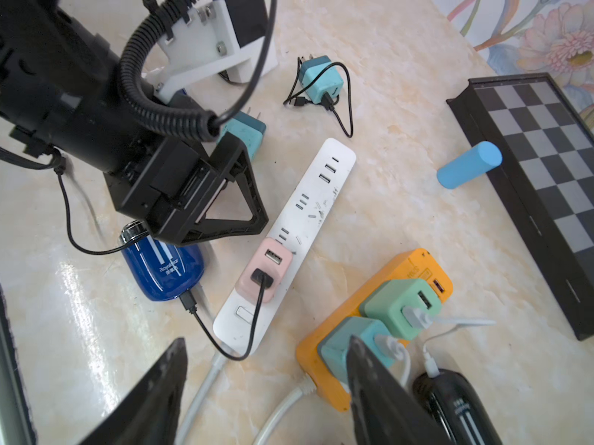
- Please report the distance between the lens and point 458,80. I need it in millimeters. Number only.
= 433
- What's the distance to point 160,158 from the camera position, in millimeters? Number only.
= 112
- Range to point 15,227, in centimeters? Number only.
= 19
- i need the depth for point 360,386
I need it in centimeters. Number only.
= 9
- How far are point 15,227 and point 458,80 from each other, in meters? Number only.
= 0.60
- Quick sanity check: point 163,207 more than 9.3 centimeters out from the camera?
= yes
